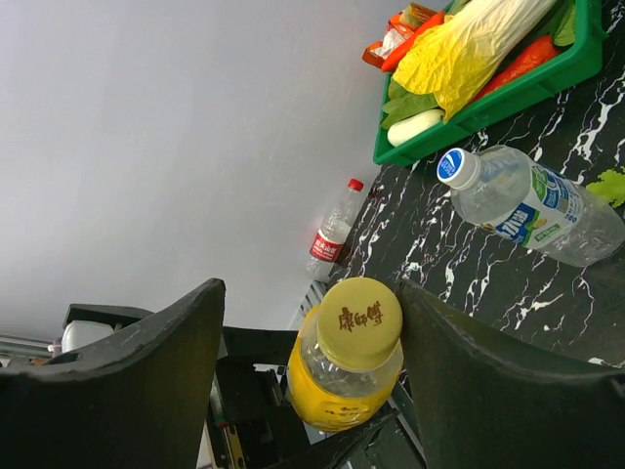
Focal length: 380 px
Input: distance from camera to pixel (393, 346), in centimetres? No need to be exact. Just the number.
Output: 13
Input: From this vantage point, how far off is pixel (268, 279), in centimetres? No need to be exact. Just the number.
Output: 89
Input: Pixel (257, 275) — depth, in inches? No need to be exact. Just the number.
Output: 34
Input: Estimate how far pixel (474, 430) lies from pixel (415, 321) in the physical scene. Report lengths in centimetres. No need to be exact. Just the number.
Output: 4
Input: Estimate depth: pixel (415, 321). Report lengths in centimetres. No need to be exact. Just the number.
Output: 11
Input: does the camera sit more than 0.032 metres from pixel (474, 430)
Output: yes
